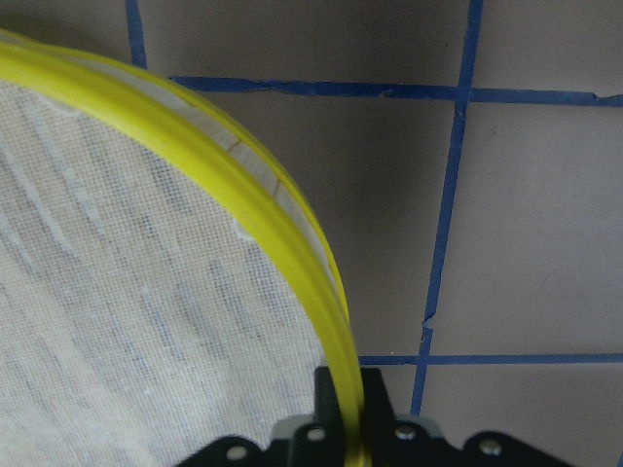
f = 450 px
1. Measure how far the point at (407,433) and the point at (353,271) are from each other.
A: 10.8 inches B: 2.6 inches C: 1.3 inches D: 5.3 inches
A
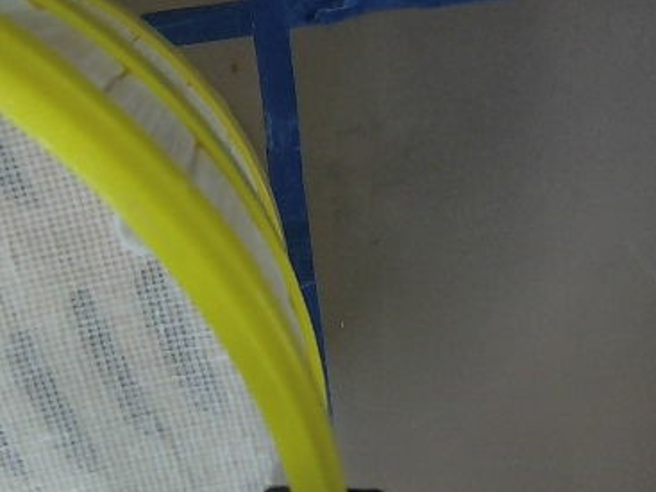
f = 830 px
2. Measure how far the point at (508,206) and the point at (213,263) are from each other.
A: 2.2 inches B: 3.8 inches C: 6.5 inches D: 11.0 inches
C
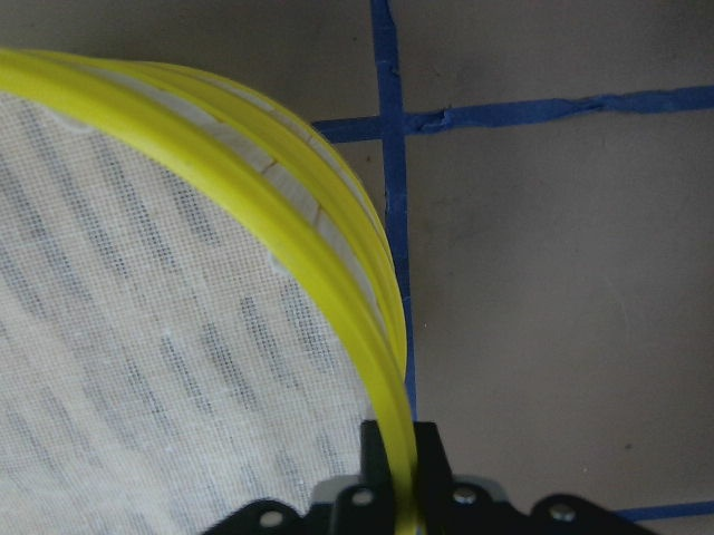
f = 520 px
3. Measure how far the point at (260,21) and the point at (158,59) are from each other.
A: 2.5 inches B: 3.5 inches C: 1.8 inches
C
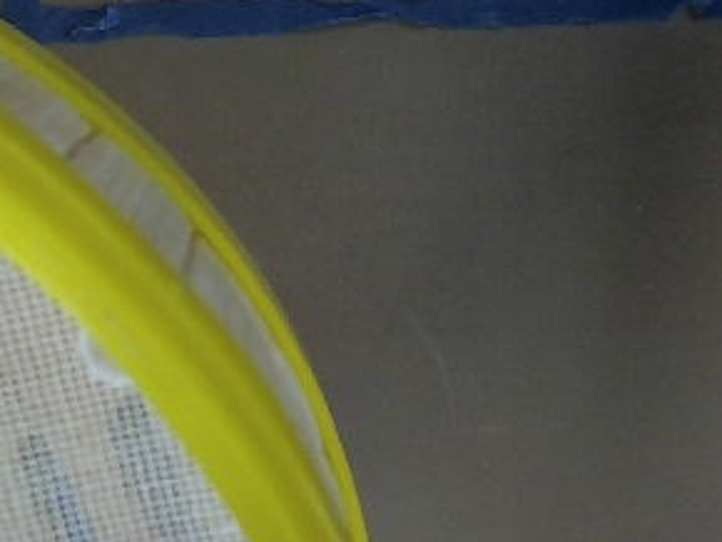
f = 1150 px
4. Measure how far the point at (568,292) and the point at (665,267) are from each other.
1.1 inches
